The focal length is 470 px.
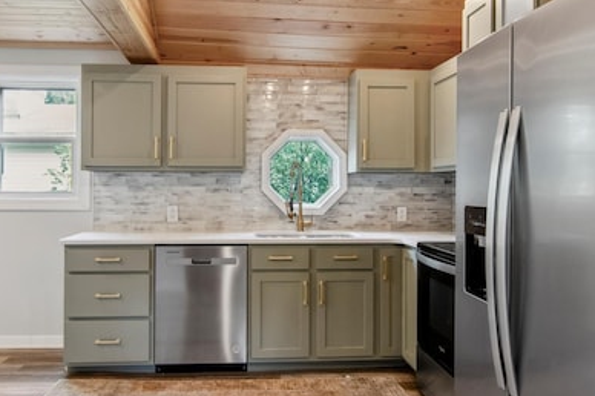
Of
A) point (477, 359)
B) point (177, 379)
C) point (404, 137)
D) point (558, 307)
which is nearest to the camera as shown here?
point (558, 307)

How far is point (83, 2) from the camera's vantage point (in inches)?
89.1

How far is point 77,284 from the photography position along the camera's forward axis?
9.77 ft

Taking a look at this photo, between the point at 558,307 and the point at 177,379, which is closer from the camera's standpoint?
the point at 558,307

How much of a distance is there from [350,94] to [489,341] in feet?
8.39

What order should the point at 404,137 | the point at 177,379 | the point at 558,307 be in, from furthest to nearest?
the point at 404,137, the point at 177,379, the point at 558,307

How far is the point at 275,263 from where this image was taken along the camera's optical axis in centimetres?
315

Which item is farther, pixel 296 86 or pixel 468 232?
pixel 296 86

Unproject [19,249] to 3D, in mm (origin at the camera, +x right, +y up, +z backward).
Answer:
(-2151, -393, -3516)

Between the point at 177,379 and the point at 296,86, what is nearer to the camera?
the point at 177,379

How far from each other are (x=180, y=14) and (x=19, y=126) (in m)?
1.61

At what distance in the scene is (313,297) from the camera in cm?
319

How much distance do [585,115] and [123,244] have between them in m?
2.63

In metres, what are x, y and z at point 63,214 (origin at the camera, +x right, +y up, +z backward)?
(-1.82, -0.12, -3.55)

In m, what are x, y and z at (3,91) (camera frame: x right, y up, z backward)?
(-2.33, 0.85, -3.55)

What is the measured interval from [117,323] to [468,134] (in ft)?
7.96

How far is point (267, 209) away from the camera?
3758 mm

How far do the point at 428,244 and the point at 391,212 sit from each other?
43.1 inches

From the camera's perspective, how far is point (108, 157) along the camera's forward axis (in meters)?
3.25

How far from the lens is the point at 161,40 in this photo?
3376mm

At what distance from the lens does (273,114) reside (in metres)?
3.76

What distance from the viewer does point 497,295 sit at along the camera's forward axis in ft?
4.60

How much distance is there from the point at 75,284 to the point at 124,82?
142 centimetres
